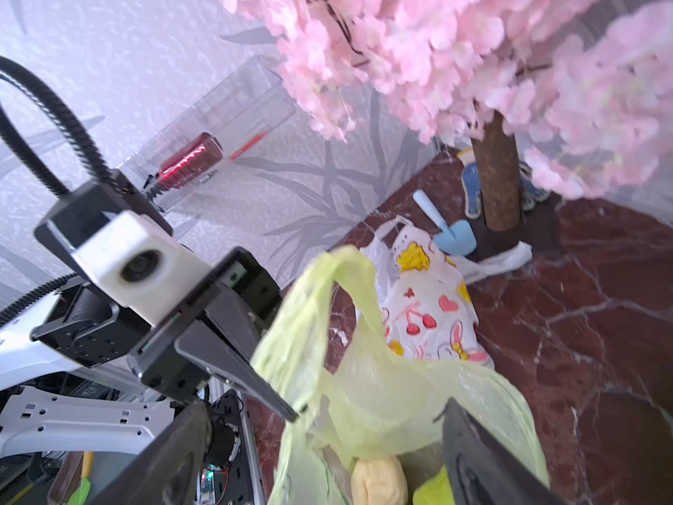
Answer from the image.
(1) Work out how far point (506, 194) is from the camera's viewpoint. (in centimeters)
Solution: about 46 centimeters
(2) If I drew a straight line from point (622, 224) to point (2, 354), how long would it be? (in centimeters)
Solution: about 75 centimeters
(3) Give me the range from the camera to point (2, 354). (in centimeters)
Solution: about 23 centimeters
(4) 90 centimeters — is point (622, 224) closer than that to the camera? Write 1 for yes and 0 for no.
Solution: 1
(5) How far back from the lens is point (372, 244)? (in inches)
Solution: about 22 inches
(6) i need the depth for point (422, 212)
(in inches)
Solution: about 25 inches
